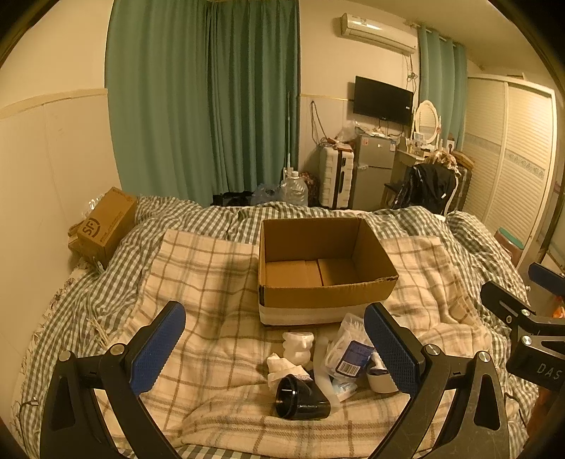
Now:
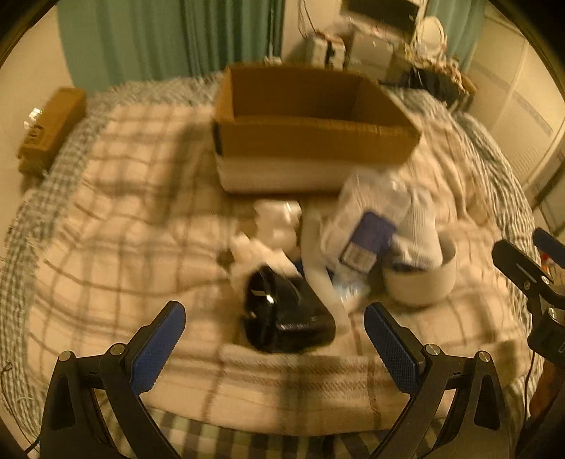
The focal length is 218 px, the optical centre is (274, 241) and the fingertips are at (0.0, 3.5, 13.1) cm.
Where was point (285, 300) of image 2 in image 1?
[302, 393]
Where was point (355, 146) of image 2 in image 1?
[349, 296]
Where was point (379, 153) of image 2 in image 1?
[367, 296]
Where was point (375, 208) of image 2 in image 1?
[359, 339]
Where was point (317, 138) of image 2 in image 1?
[325, 296]
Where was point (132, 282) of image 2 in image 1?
[191, 377]
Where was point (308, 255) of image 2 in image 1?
[317, 367]
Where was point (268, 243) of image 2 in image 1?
[291, 360]
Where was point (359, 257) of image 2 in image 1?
[348, 368]
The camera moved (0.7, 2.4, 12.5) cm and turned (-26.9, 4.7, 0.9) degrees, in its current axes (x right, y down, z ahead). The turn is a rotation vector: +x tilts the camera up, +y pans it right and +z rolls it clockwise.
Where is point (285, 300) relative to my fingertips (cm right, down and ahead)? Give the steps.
Match in image 1: (302, 393)
Lens distortion: too large to triangulate
Depth by eye: about 13.5 cm
Right of the camera = (x - centre x) * depth / focal length = (285 - 274) * 13.5 / 218 = 0.7 cm
Down from the camera = (y - centre y) * depth / focal length = (300 - 241) * 13.5 / 218 = 3.7 cm
Offset = (right, down, depth) - fingertips = (0.7, 3.7, 13.5) - (0.0, 3.5, 13.1) = (0.7, 0.2, 0.4) cm
Between the fingers? yes
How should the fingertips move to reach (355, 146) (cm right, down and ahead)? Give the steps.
Match in image 1: (349, 296)
Lens distortion: too large to triangulate
Depth by eye: about 18.4 cm
Right of the camera: about 7.8 cm
Down from the camera: about -9.2 cm
Offset = (right, down, depth) - fingertips = (7.8, -9.2, 18.4) - (0.0, 3.5, 13.1) = (7.8, -12.7, 5.3) cm
Between the fingers? no
